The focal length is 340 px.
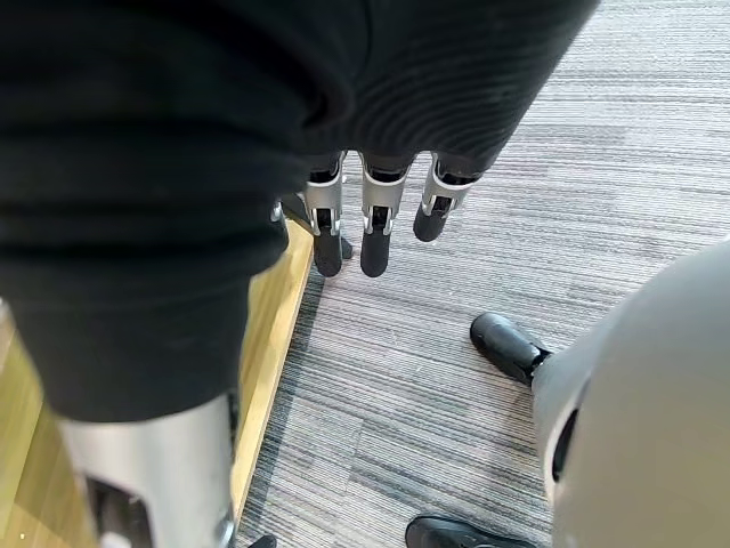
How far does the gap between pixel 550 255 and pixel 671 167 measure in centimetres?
20.2

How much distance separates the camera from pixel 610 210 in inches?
19.93

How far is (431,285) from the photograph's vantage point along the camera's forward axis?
0.576m

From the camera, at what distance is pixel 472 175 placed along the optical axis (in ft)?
0.356

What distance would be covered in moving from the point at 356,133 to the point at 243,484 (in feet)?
1.924

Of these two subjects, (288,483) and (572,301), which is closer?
(572,301)

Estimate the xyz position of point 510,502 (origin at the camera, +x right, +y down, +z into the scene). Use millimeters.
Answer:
(216, 303, 481)

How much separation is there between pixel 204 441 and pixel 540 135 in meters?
0.656

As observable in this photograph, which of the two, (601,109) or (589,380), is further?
(601,109)

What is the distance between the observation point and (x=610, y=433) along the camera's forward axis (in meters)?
0.144

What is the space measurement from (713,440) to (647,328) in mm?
46

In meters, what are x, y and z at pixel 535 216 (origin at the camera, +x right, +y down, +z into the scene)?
(0.281, -0.108, 0.540)

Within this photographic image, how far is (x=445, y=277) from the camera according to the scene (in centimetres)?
57.1

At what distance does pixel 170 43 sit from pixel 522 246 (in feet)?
1.893

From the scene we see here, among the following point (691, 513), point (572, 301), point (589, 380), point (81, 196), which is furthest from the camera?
point (572, 301)

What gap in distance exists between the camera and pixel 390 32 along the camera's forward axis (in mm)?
46

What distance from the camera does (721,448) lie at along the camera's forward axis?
0.104 meters

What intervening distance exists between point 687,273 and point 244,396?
1.761ft

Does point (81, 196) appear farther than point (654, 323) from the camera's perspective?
No

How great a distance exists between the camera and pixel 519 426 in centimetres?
49.6

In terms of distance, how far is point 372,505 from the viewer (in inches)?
21.34

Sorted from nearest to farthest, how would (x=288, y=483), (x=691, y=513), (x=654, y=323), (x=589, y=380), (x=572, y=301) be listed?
(x=691, y=513) → (x=654, y=323) → (x=589, y=380) → (x=572, y=301) → (x=288, y=483)

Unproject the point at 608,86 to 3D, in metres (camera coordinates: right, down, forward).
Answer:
(0.396, -0.312, 0.538)
